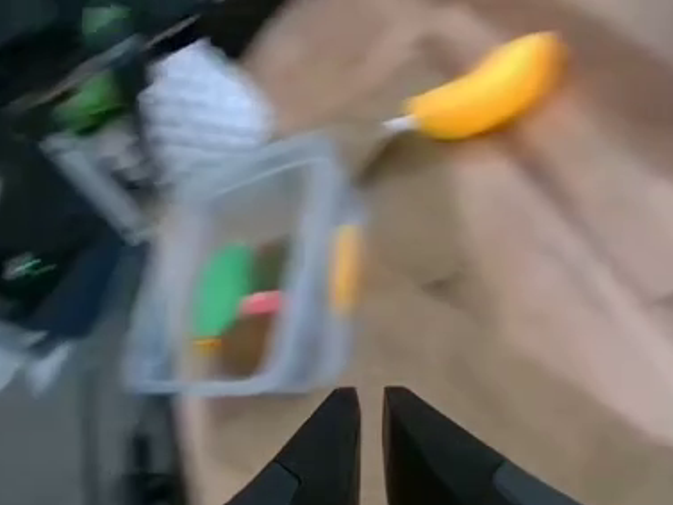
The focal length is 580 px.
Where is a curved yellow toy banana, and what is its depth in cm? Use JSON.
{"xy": [482, 99], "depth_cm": 33.6}
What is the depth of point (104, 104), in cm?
44.6
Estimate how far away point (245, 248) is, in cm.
43.6
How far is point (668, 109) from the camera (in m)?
0.285
